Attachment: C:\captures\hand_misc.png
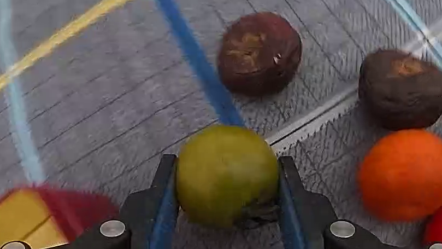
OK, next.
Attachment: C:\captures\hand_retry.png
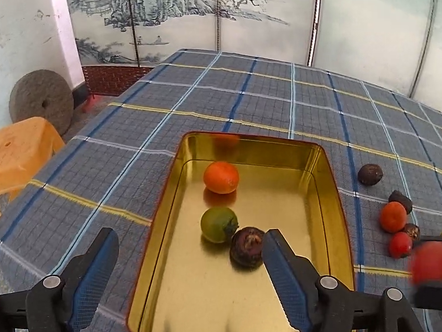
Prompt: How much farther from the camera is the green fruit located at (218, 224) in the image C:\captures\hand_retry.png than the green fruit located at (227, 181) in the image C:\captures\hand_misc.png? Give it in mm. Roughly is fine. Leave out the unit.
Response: 123

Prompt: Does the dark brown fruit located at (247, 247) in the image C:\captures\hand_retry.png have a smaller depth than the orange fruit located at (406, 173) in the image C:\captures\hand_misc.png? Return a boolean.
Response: false

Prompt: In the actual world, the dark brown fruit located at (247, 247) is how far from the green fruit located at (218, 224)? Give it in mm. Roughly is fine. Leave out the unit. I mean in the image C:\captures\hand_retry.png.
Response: 35

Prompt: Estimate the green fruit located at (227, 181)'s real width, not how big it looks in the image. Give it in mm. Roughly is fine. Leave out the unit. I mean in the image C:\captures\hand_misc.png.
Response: 35

